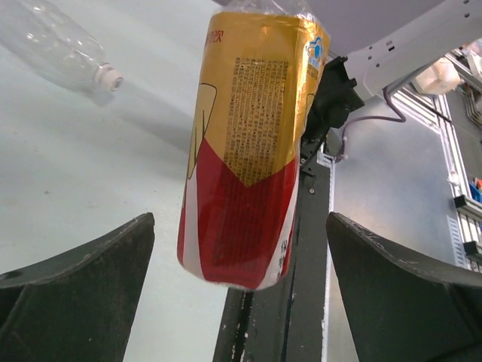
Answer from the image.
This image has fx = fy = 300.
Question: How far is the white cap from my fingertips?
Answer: Estimated at 34.1 cm.

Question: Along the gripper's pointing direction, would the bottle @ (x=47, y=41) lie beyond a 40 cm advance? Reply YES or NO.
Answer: NO

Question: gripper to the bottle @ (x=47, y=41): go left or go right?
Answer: The bottle @ (x=47, y=41)? left.

